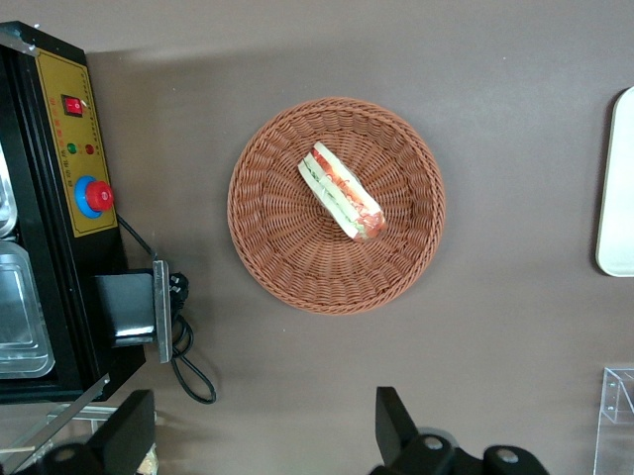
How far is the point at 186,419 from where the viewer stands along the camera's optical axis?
66.1 centimetres

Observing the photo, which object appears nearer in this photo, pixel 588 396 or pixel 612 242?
pixel 612 242

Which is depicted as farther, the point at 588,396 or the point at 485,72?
the point at 588,396

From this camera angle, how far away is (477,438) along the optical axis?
62.9 cm

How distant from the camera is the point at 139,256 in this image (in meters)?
0.605

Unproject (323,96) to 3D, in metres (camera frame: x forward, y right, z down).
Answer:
(0.540, 0.005, -0.206)

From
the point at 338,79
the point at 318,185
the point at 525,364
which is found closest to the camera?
the point at 318,185

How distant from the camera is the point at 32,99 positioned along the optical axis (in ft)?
1.414

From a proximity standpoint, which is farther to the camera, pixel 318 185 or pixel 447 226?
pixel 447 226

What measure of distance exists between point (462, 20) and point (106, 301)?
622 mm

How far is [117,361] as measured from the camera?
55.1cm

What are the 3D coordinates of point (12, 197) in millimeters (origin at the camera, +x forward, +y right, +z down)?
(463, -373, -55)

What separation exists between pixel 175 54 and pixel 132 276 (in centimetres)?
32.1

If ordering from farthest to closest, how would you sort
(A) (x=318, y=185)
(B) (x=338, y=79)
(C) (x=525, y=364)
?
(C) (x=525, y=364), (B) (x=338, y=79), (A) (x=318, y=185)

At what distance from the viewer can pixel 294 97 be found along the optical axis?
543mm

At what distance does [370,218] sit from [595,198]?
0.351 metres

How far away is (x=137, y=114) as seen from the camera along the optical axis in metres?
0.563

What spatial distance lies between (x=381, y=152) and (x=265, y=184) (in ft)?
0.560

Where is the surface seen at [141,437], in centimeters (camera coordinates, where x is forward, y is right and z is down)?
(13.0, -6.1, 6.6)

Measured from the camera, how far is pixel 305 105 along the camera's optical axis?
491 mm

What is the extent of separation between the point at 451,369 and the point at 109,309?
523 mm

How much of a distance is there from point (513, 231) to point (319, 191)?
0.974 ft

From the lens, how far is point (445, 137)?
21.25 inches
